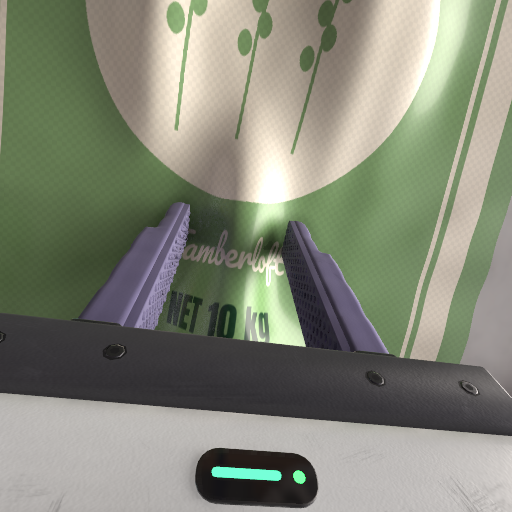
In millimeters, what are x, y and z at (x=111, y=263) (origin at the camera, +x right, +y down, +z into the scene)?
(-92, 5, 207)

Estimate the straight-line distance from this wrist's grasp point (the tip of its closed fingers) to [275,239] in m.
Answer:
0.025

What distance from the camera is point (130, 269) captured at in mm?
119

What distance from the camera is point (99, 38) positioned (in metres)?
0.182

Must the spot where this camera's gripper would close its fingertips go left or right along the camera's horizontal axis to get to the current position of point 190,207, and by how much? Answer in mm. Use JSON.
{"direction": "left", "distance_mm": 29}

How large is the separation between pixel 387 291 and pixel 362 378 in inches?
6.61

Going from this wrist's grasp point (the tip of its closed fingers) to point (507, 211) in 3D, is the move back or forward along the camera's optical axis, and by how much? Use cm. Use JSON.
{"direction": "forward", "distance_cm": 2.0}

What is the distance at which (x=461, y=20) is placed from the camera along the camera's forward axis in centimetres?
19.8

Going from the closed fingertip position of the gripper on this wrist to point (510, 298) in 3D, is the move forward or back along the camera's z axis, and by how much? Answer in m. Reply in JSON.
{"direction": "forward", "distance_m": 0.033}

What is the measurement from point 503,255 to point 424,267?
60 mm

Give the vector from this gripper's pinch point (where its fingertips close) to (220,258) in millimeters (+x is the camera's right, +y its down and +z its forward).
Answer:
(-9, 18, -14)

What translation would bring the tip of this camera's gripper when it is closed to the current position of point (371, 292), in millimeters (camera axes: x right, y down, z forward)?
(92, 42, 21)

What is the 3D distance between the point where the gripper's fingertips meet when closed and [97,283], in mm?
96

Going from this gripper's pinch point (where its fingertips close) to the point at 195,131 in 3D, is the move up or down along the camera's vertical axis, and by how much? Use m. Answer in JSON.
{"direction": "up", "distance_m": 0.058}

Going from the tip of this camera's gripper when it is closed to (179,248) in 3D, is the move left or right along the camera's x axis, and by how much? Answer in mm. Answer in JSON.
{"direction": "left", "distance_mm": 28}

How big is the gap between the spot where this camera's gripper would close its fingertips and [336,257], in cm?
7.0

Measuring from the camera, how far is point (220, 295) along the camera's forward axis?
7.44 inches

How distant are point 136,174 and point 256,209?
7.6 centimetres

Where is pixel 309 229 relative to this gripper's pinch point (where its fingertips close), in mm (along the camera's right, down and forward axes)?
(47, -1, 8)

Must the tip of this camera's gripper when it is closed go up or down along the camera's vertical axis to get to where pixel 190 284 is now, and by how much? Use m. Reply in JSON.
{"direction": "down", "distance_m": 0.035}
